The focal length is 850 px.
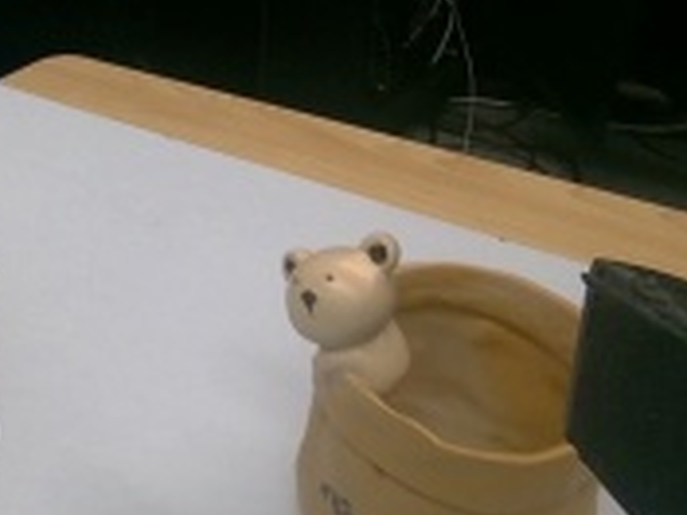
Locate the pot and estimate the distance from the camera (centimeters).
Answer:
[443,477], 19.9 centimeters

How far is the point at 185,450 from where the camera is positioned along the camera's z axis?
291mm

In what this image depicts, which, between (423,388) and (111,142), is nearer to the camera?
(423,388)

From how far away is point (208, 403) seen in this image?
31.1 cm

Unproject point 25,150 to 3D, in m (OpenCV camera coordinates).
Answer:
(-0.184, -0.063, 0.471)

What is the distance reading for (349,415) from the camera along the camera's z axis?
21.4cm

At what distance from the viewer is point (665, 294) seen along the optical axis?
0.316ft

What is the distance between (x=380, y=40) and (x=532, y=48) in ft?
1.08

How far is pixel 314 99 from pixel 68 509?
4.830ft

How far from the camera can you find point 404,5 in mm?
1918

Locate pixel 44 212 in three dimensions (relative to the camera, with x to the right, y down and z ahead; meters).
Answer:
(-0.153, -0.023, 0.417)

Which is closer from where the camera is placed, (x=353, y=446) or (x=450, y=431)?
(x=353, y=446)

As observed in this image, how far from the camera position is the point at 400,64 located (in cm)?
192.5

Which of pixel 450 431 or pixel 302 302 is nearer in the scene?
pixel 302 302

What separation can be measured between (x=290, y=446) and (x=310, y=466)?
0.179 feet

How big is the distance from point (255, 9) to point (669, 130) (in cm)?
99.1

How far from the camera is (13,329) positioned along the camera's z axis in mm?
342

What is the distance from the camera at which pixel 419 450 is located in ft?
0.66
